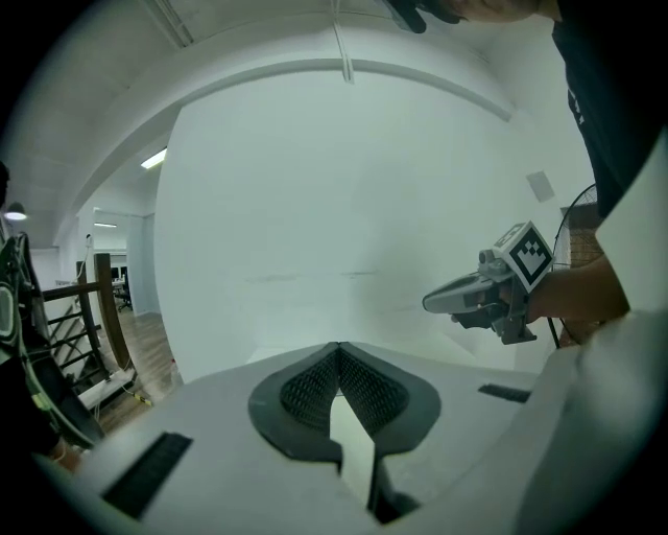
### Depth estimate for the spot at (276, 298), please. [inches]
22.4in

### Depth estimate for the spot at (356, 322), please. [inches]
22.9in

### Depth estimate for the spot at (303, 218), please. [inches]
21.8in

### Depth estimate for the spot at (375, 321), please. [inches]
23.0in

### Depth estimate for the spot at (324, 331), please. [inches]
22.8in

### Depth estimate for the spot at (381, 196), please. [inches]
22.1in

